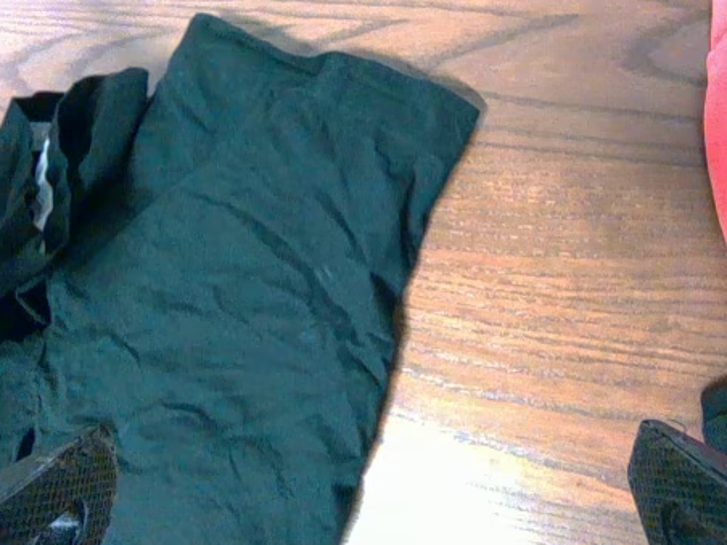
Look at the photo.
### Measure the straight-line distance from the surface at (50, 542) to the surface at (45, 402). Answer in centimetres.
~35.5 centimetres

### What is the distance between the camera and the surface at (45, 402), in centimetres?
~38.3 centimetres

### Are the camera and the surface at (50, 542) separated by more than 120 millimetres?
nope

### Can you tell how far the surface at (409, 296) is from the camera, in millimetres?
~320 millimetres

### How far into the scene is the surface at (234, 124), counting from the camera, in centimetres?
~38.5 centimetres

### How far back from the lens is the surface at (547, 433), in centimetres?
~28.0 centimetres

